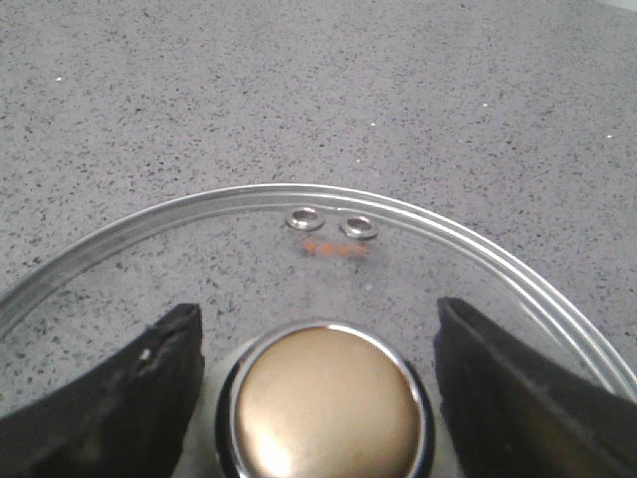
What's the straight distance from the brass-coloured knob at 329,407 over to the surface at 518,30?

15.1 inches

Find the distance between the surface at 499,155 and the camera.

11.1 inches

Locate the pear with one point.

pear not found

